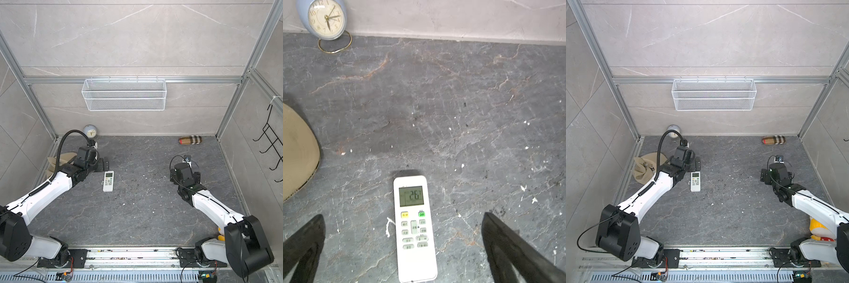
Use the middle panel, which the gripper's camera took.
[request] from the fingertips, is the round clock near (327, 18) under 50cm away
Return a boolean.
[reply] true
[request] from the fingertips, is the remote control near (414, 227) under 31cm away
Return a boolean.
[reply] true
